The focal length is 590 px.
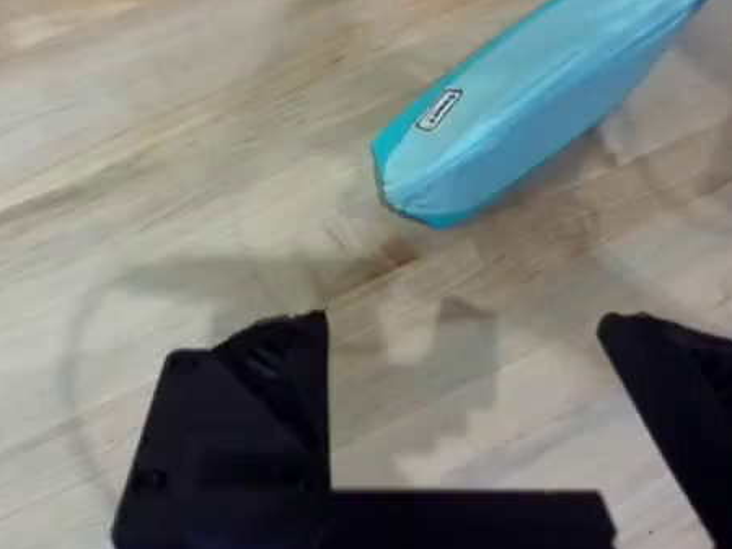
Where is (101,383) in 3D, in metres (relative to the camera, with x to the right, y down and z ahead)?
(-0.166, 0.069, 0.364)

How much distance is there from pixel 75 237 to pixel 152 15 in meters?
0.15

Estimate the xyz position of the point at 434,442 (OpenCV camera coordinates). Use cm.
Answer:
(4.5, 11.2, 39.9)

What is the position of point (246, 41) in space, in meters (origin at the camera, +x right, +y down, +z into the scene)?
(-0.080, -0.155, 0.394)

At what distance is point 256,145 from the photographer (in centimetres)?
39.1

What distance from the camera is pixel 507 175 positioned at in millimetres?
366

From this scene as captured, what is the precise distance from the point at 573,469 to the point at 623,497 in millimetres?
42

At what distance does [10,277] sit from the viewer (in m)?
0.36

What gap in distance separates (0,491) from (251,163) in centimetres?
25.7

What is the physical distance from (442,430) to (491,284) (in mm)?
105

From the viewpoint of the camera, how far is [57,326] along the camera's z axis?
0.36 meters

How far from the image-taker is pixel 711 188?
448 millimetres

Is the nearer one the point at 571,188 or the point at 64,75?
the point at 64,75

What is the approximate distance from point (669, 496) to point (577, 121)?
0.27 metres

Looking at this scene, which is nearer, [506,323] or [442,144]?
[442,144]

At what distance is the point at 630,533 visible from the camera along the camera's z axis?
0.42 metres

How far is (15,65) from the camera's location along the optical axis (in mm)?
366

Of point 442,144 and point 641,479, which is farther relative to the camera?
point 641,479

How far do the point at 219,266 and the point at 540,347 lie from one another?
0.23 m

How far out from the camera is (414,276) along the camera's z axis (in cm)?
40.4

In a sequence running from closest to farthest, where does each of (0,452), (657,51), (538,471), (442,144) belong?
(442,144), (0,452), (657,51), (538,471)

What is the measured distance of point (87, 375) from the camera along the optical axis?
1.189 feet

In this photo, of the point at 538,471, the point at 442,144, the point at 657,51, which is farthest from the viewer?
the point at 538,471
